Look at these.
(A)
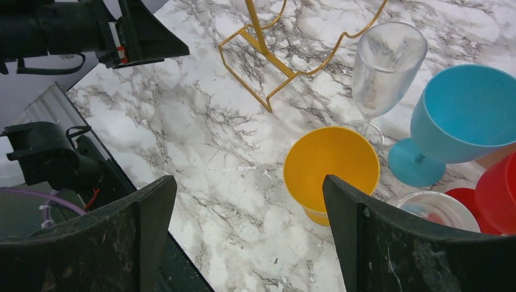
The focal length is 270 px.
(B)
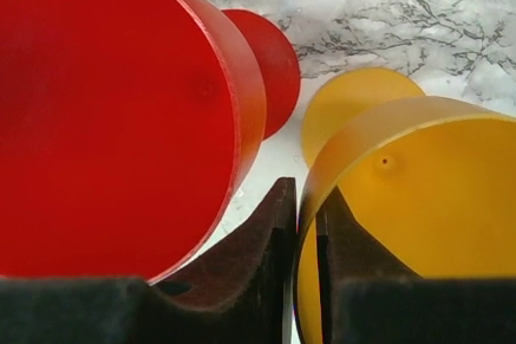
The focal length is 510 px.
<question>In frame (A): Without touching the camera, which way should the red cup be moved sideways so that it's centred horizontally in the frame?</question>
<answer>left</answer>
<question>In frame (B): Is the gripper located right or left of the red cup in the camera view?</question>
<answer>right</answer>
